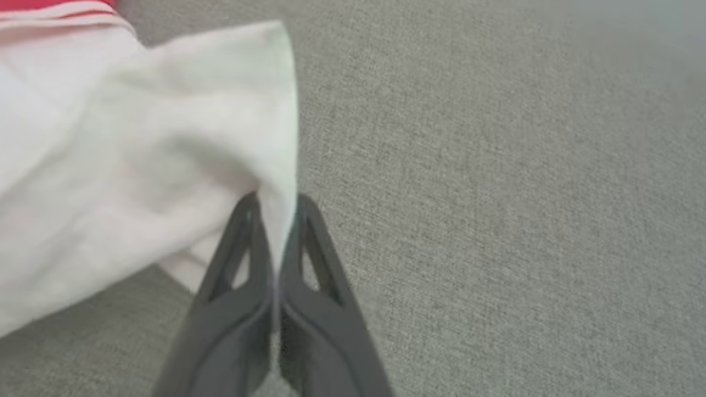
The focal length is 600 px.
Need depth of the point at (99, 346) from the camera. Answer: 15.1 cm
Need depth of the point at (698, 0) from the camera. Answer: 61.2 cm
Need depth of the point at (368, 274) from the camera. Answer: 19.2 cm
